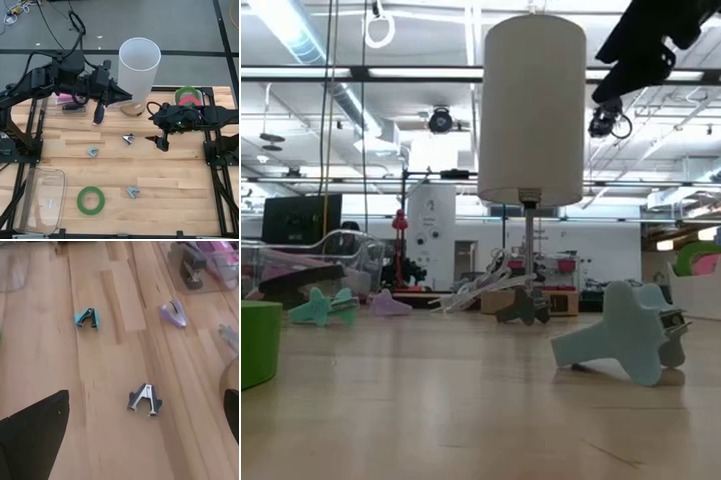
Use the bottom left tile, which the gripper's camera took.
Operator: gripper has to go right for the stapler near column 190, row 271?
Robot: yes
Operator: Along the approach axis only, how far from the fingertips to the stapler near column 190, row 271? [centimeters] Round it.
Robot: It's 40 cm.
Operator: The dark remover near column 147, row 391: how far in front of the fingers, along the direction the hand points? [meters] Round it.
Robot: I'd say 0.21 m.
